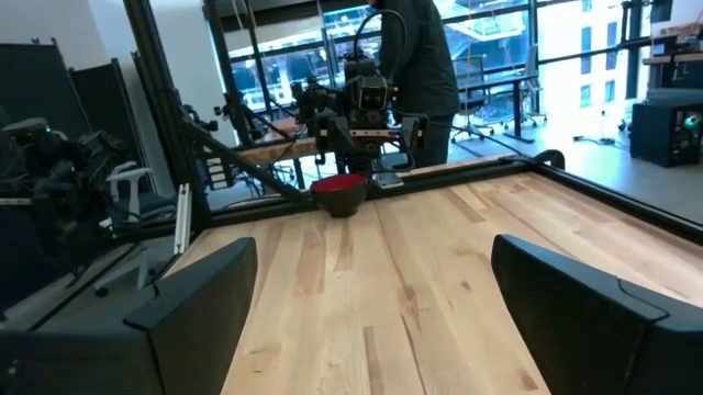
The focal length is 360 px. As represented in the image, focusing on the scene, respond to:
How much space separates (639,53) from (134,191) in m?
4.70

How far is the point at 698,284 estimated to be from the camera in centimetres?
35.4

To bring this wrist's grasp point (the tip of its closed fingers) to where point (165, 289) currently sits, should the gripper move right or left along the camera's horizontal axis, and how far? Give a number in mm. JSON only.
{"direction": "left", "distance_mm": 48}

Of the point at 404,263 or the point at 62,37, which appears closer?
the point at 404,263

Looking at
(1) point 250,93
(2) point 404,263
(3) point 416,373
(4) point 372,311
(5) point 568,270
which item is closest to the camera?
(5) point 568,270

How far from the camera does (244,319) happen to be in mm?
96

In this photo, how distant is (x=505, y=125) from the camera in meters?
4.39

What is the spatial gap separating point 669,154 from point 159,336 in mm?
3886

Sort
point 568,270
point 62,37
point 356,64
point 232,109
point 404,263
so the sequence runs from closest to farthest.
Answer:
point 568,270, point 404,263, point 356,64, point 232,109, point 62,37

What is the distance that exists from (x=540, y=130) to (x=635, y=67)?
42.23 inches

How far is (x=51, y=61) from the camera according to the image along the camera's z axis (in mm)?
2729

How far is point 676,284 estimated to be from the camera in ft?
1.18

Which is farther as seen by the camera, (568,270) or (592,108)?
(592,108)

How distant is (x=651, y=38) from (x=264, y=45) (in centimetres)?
393.7

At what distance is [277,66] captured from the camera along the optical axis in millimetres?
4360

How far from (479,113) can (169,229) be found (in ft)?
13.96

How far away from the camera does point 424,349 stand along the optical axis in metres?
0.34

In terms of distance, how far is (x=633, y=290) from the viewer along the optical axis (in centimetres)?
7.3

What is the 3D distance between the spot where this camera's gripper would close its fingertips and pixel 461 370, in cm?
25.0

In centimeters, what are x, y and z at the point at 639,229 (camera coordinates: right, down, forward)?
(38.4, 4.5, 46.8)

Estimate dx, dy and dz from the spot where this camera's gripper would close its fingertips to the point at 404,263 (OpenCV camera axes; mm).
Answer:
(65, 75, 382)

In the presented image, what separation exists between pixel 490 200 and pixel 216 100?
323.2cm

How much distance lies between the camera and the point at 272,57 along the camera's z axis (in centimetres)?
434.1

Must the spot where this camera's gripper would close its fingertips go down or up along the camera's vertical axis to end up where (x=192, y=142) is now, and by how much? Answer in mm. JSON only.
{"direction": "up", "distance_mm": 130}

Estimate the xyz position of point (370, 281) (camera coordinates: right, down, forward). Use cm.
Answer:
(2.7, 11.1, 46.3)

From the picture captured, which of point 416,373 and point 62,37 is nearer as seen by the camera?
point 416,373

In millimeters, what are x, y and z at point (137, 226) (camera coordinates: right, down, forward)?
(-484, 70, 811)
